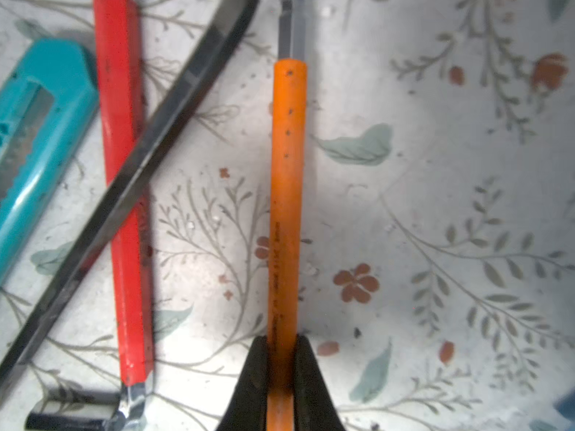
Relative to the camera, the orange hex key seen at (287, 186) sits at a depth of 7.6 centimeters.
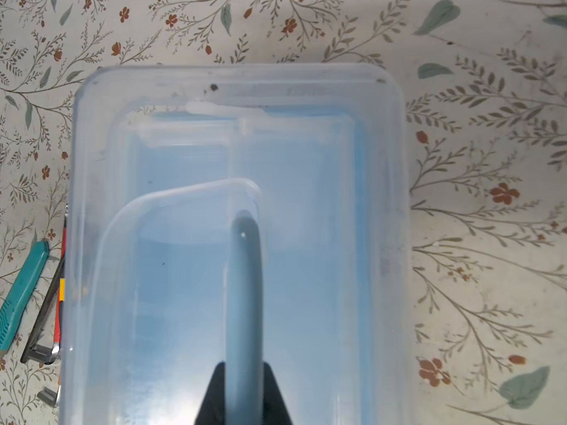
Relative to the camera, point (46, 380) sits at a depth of 30.1 centimeters.
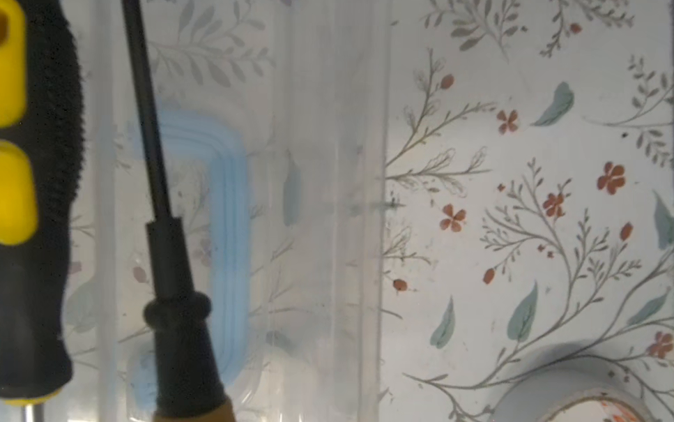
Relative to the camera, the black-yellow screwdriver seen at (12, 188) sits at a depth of 8.1 centimeters.
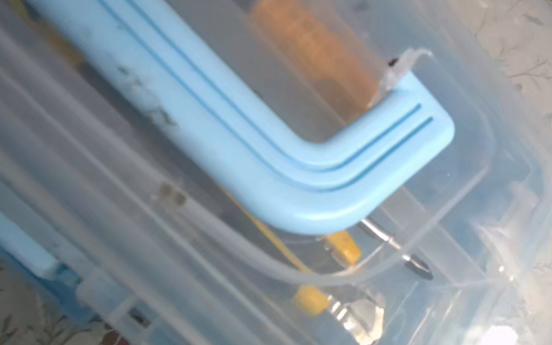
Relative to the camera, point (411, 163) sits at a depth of 8.8 centimeters.
